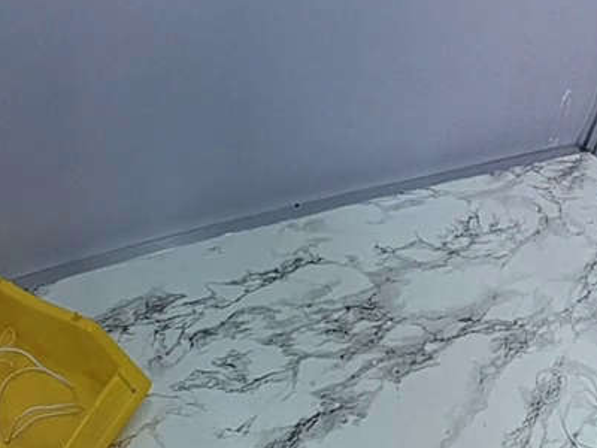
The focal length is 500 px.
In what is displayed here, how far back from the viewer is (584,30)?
60.2 cm

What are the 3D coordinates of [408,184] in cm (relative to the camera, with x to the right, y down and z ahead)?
(13.7, -5.0, 61.8)

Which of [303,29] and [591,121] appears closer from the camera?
[303,29]

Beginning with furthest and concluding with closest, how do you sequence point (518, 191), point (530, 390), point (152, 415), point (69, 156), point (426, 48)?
point (518, 191) → point (426, 48) → point (69, 156) → point (530, 390) → point (152, 415)

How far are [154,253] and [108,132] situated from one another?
138 millimetres

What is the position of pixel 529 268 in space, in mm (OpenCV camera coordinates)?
(255, 46, 517)

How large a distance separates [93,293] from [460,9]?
19.12 inches

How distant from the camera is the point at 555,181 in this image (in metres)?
0.651

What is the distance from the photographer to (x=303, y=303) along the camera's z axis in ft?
1.524

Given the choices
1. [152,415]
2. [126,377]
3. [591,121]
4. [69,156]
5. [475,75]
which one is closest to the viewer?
[126,377]

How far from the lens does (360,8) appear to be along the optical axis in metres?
0.457

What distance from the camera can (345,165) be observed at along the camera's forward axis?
582mm

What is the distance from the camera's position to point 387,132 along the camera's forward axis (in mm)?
576

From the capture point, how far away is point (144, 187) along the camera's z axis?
0.485 metres

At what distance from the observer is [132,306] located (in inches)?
17.68

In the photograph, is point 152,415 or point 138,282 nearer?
point 152,415

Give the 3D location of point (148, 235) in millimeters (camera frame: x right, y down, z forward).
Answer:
(-161, 11, 525)

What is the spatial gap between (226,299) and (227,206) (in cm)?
12.4

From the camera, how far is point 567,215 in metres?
0.596

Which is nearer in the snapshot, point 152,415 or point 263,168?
point 152,415

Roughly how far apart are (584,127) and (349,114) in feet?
1.575

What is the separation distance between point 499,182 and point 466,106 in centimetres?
11.3

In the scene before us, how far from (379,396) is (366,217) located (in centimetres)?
22.7
